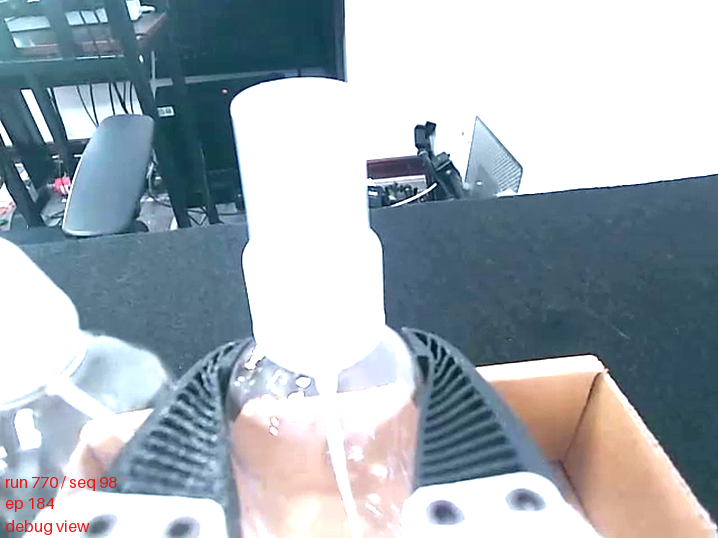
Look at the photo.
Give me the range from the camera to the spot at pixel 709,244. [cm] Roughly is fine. approx. 25 cm
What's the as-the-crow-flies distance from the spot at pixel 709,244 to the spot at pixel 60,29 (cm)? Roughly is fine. approx. 106 cm
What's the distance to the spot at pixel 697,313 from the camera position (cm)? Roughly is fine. approx. 22 cm
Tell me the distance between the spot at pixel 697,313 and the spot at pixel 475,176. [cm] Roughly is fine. approx. 117 cm
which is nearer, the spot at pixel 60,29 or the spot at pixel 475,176 the spot at pixel 60,29
